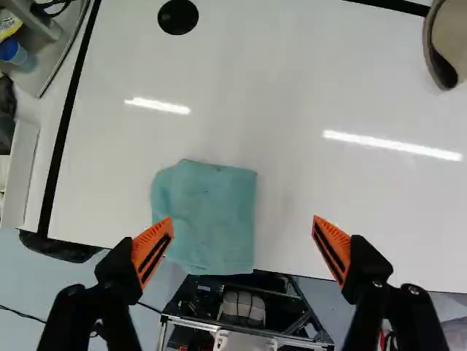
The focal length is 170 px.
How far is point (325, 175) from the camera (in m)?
0.342
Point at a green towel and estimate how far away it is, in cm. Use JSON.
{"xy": [208, 199], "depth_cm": 31.5}
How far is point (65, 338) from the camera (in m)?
0.078
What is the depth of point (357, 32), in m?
0.363
